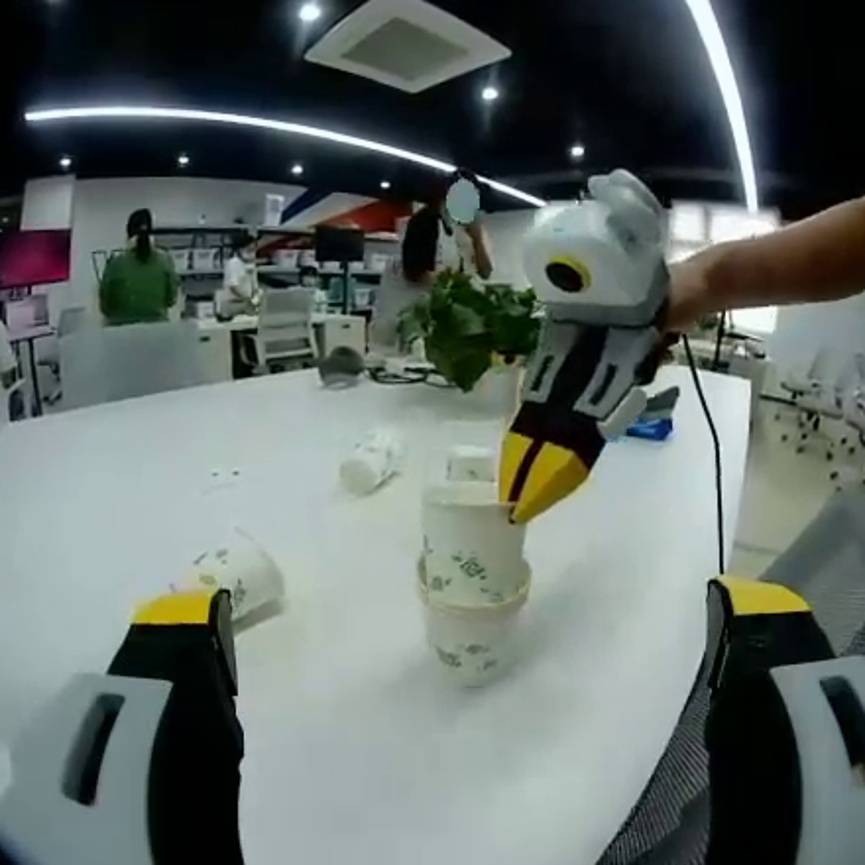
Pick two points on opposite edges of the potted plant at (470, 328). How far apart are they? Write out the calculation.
Actual span ≈ 24.6 cm
Edges: (435, 368), (510, 285)
Apparent span = √((510 − 435)² + (368 − 285)²) = 112 px
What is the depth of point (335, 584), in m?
0.345
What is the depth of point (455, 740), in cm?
20.0
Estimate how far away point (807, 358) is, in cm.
375.9
